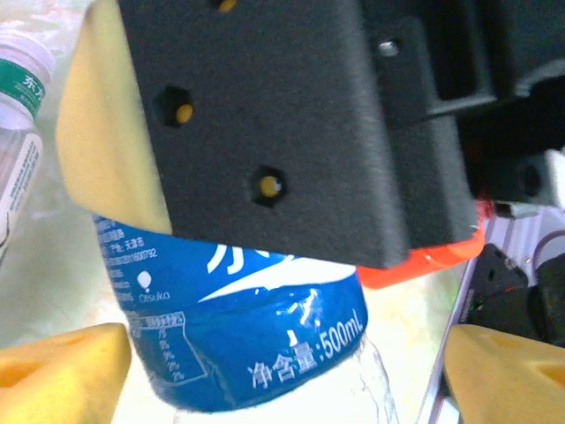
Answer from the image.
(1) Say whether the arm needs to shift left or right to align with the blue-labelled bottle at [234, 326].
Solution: Going by the photo, left.
